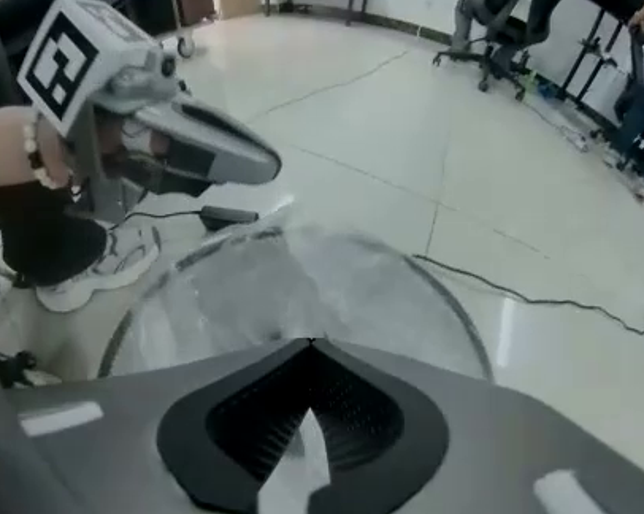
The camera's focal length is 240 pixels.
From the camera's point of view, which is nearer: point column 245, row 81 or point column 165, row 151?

point column 165, row 151

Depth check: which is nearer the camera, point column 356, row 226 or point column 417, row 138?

point column 356, row 226

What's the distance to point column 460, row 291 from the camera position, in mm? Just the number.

444

